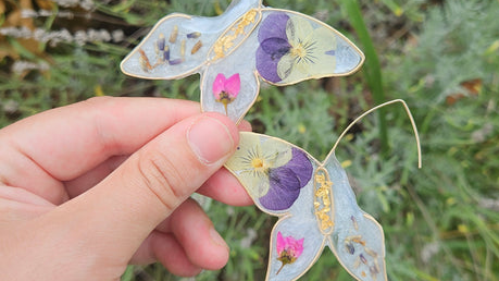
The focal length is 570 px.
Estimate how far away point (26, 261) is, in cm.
14.9
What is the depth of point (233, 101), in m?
0.17
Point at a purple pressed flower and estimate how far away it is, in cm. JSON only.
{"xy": [272, 46], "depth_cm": 16.6}
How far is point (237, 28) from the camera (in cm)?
16.8
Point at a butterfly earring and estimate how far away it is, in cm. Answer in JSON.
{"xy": [240, 46], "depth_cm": 16.7}
